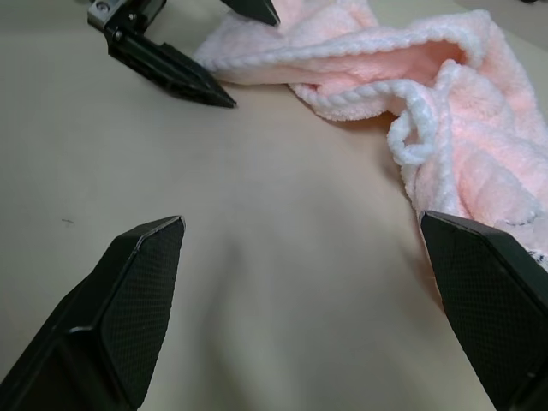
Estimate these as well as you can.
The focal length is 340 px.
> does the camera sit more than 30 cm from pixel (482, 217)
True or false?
false
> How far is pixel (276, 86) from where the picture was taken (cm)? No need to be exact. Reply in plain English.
Measured from the camera, pixel (276, 86) is 22 cm away.
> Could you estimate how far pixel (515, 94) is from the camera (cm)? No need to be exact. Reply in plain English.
Pixel (515, 94) lies at roughly 20 cm from the camera.
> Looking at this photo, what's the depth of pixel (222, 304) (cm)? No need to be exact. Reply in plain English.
Pixel (222, 304) appears at a camera distance of 13 cm.
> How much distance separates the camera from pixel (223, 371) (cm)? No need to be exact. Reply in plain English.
Pixel (223, 371) lies at roughly 12 cm from the camera.
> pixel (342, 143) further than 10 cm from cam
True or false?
true
